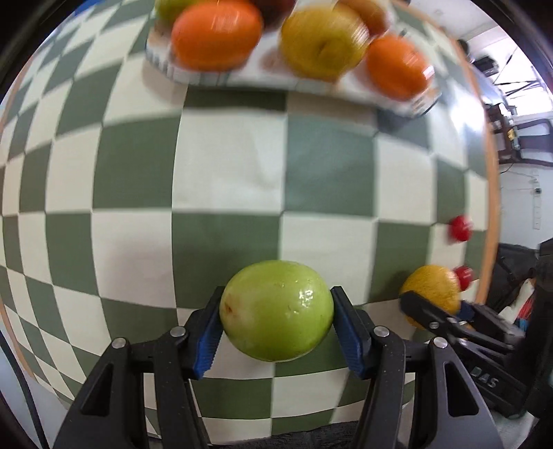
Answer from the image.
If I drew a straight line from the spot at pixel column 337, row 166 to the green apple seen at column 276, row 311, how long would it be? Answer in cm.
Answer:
13.0 centimeters
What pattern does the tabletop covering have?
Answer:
Green and white checks
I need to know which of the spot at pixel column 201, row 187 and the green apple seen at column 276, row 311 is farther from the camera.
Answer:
The spot at pixel column 201, row 187
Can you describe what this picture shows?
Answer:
A black gripper holds a round green fruit above a green and white checked surface, with more fruit along the top and another robotic gripper at the right near an orange fruit.
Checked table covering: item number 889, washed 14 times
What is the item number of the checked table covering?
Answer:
889
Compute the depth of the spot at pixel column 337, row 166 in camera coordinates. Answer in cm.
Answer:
16.5 centimeters
